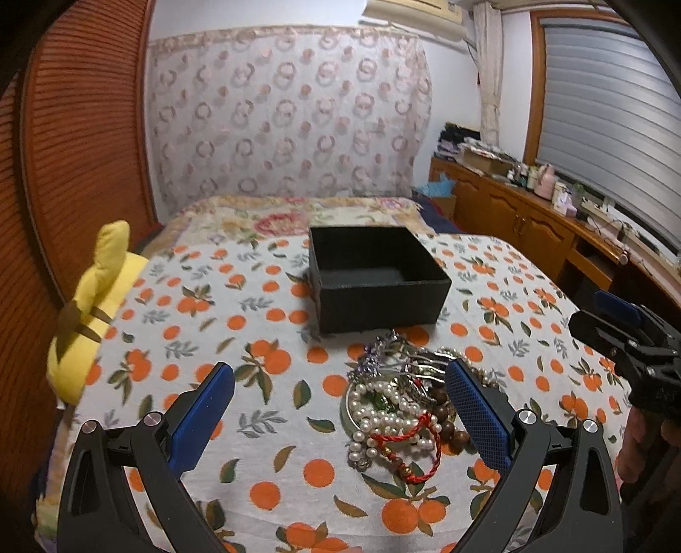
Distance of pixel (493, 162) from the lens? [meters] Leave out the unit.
1.428

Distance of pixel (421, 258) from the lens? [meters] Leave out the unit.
0.296

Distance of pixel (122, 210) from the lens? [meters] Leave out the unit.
0.738

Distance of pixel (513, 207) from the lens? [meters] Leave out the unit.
1.311

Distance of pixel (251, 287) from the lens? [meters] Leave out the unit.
0.302

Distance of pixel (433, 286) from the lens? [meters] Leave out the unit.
0.236

